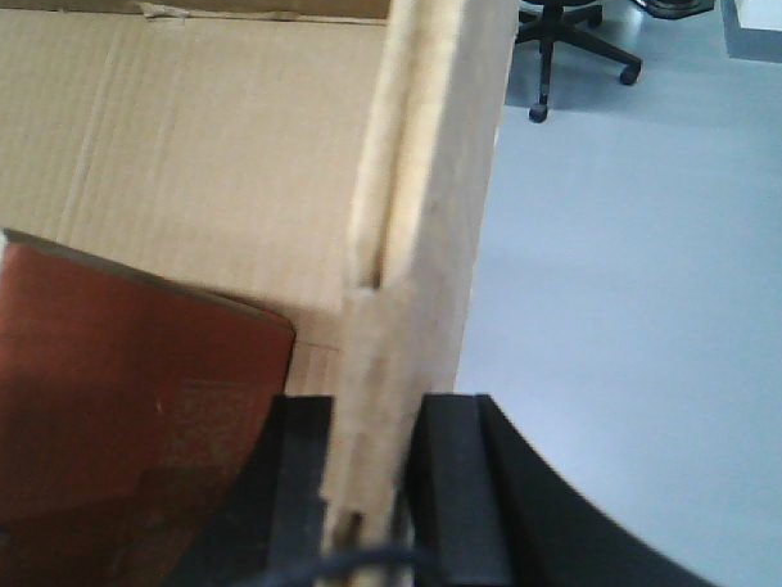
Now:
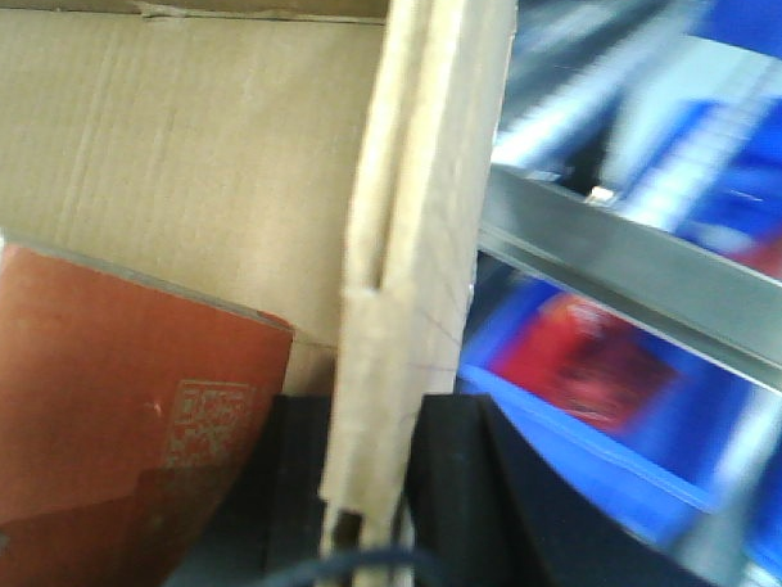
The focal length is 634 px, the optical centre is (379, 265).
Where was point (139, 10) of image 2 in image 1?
[141, 11]
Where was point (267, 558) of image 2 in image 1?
on the gripper
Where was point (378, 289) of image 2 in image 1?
moved
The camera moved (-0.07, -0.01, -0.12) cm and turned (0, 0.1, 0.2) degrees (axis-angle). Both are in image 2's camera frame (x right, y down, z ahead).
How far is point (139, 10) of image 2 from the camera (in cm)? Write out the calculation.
Same point in image 1: (141, 11)
Lens distortion: small
Corrected for the turn = (141, 11) rotated by (0, -0.1, -0.2) degrees = (139, 12)
Disparity in y = 12 − 10 = 2 px, too small to triangulate
Depth ≈ 30.2 cm
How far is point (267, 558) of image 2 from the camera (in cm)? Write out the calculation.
Same point in image 1: it moves with the camera, so can't triangulate
Depth ≈ 7.6 cm
